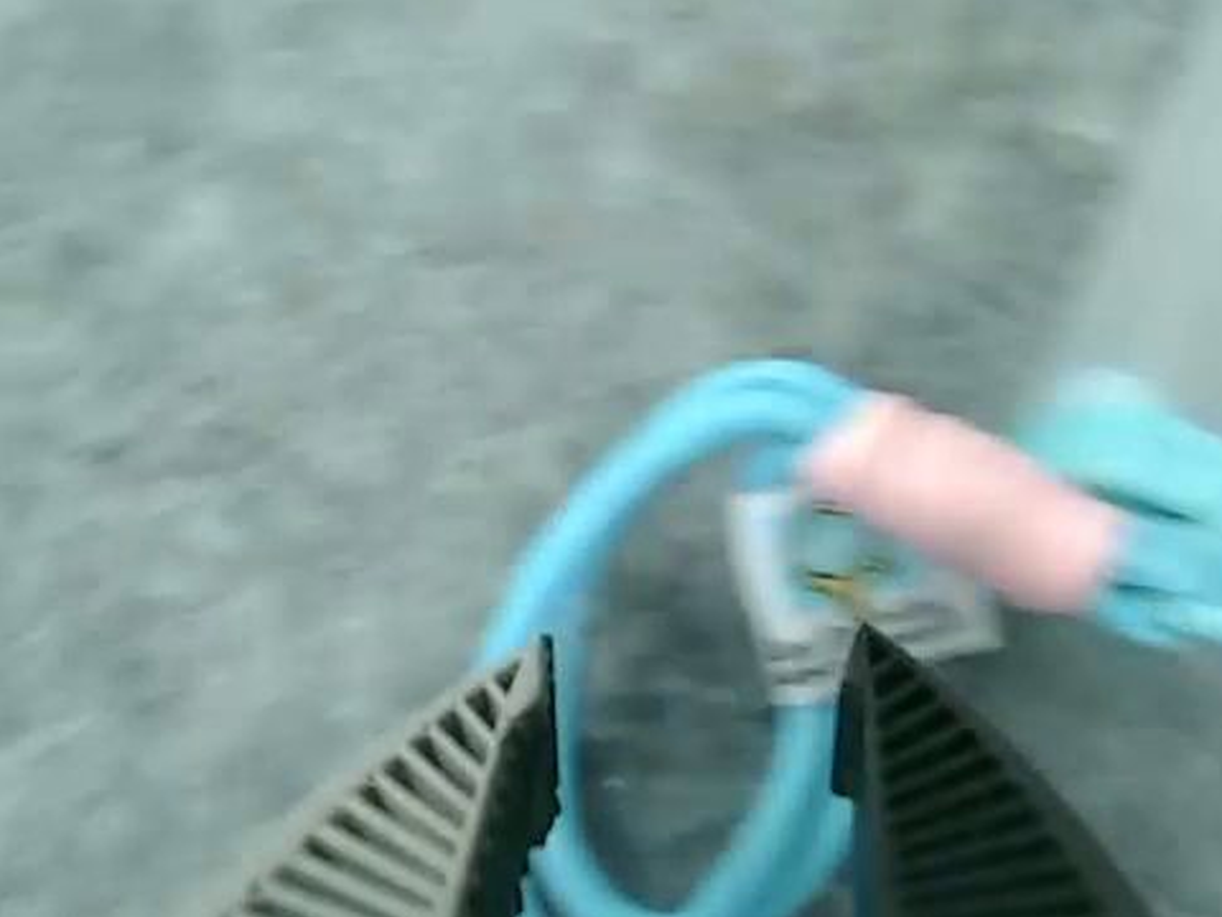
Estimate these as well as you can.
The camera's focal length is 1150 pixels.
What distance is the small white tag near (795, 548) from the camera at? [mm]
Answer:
The distance from the camera to the small white tag near (795, 548) is 142mm.
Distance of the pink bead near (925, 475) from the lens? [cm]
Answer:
The pink bead near (925, 475) is at a depth of 11cm.
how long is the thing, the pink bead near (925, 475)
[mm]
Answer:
The maximum extent of the pink bead near (925, 475) is roughly 30mm.
